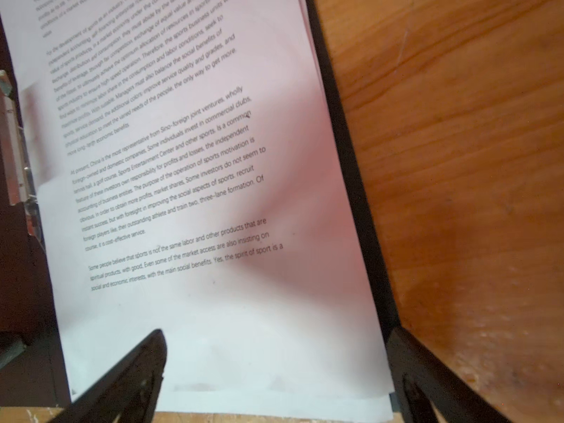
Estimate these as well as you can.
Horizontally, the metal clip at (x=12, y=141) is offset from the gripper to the left.
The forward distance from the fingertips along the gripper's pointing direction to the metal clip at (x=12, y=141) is 10.0 cm.
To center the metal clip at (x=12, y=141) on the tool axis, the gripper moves 17.6 cm to the left and 5.1 cm up.
